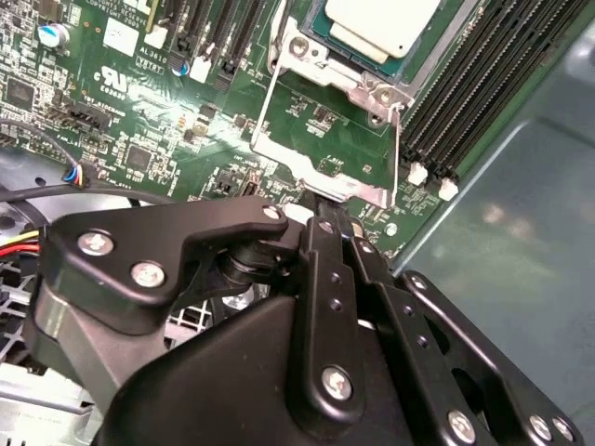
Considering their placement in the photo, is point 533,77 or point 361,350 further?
point 533,77

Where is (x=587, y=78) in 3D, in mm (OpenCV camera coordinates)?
(128, -62, 160)

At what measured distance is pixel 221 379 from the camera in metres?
0.062

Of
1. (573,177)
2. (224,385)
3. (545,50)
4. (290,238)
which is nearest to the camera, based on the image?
(224,385)

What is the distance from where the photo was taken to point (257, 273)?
0.374 feet

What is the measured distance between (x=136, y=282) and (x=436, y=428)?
0.197 feet

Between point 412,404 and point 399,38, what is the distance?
146 millimetres

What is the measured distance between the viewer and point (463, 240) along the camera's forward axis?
7.59 inches

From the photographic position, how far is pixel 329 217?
0.144 m

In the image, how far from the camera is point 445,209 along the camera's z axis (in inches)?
8.28

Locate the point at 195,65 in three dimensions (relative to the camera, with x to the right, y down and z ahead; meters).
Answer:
(-0.042, -0.065, 0.153)

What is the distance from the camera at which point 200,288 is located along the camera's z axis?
0.104 m

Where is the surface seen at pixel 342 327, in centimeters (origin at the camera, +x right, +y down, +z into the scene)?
(1.0, 2.3, 7.9)

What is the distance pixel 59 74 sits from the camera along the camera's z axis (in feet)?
0.552

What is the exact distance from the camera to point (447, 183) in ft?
0.624

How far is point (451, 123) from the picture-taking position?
187mm

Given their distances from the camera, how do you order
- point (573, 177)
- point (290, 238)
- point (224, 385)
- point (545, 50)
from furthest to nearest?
1. point (545, 50)
2. point (573, 177)
3. point (290, 238)
4. point (224, 385)

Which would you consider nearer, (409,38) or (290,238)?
(290,238)

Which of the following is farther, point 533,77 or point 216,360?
point 533,77

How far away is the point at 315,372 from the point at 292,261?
5.6 cm

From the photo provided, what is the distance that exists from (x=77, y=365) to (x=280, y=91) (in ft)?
0.474

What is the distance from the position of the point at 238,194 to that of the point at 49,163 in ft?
0.350

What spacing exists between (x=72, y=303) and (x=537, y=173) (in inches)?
7.21
